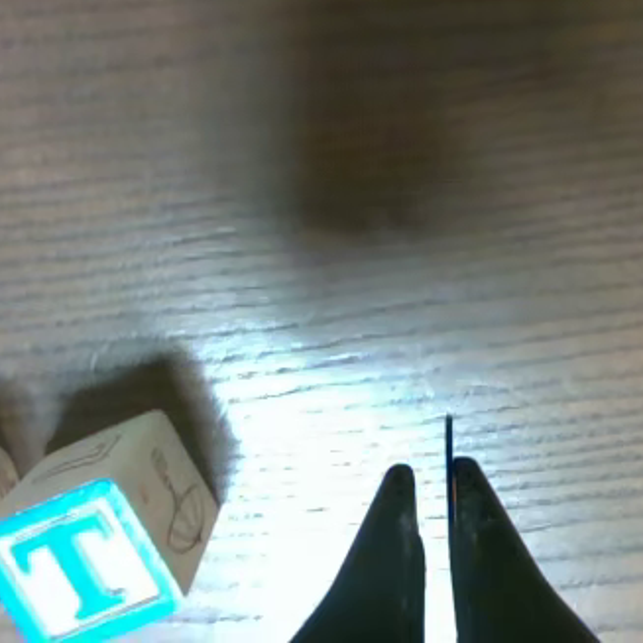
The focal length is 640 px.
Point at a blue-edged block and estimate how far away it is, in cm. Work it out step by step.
Pixel: (67, 563)
Endpoints: (4, 607), (148, 534)
Apparent size = √((148 - 4)² + (607 - 534)²) = 161 px
Physical size ≈ 2.9 cm
Depth = focal length × physical size / apparent size = 640 × 2.9 / 161 = 11.5 cm
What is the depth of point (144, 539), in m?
0.112
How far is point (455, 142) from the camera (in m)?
0.134
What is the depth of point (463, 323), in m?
0.142
